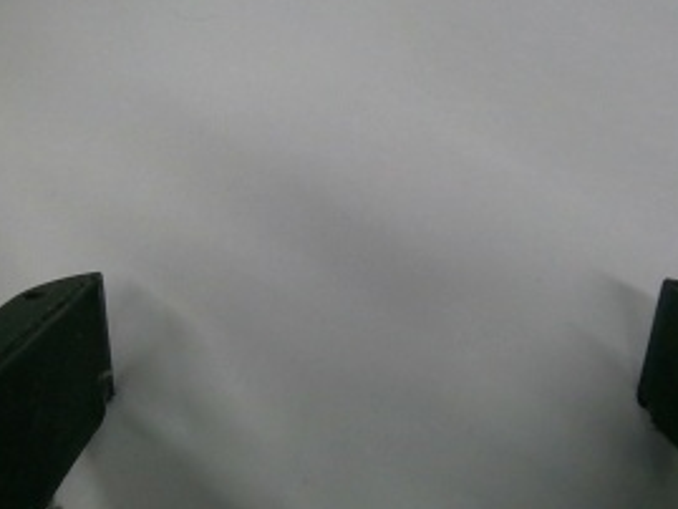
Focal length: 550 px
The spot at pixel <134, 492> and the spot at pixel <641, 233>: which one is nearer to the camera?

The spot at pixel <134, 492>.

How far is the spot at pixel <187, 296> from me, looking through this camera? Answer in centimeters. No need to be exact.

10 cm.

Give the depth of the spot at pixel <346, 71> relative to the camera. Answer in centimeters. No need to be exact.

13 cm.

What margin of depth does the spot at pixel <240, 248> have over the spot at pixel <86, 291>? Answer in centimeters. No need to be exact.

4 cm.

